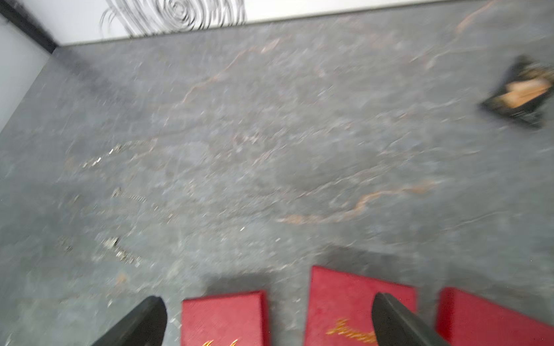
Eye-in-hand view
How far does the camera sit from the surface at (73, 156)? 39.2 cm
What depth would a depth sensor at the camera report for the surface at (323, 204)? 26.2 cm
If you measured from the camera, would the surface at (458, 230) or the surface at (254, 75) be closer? the surface at (458, 230)
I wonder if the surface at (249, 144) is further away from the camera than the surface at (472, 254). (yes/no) yes
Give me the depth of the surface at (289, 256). 24.9 cm
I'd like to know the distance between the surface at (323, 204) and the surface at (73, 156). 45.2 cm
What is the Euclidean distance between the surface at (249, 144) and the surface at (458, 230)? 25.4 cm
